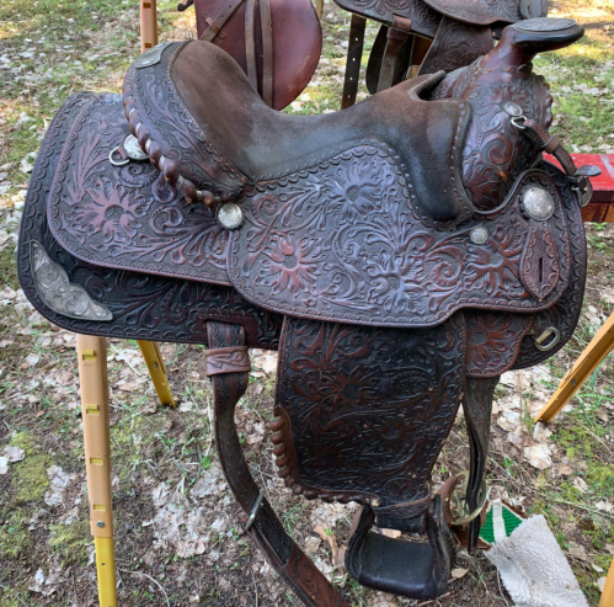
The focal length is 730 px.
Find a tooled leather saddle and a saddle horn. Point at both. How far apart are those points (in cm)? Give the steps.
Tooled leather saddle: at (324, 270), depth ~ 83.7 cm
Saddle horn: at (532, 41), depth ~ 82.5 cm
Gap in the image plane ~ 35.0 cm
Depth gap = 83.7 - 82.5 = 1.2 cm
Total distance = sqrt(gap in the image plane**2 + depth gap**2) = sqrt(35.0**2 + 1.2**2) = 35.0 cm
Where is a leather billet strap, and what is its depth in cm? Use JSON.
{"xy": [246, 484], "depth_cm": 93.1}
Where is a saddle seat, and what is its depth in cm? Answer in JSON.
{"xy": [281, 132], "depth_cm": 90.8}
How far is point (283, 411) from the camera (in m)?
0.88
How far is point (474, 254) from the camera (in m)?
0.85
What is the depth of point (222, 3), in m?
1.30
